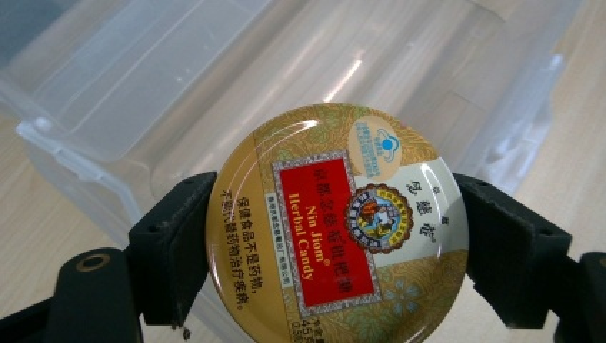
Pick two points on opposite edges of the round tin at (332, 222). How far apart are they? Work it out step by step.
True size ≈ 6.7 cm
Edges: (207, 222), (466, 222)
Size in the image = 466 - 207 = 259 px
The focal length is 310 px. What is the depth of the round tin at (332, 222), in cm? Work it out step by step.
Depth = focal length · true size / size in the image = 310 · 6.7 / 259 = 8.0 cm
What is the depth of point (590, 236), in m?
0.218
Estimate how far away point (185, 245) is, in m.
0.073
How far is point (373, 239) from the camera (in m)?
0.077
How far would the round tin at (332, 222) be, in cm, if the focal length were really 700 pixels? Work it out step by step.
Depth = focal length · true size / size in the image = 700 · 6.7 / 259 = 18.1 cm
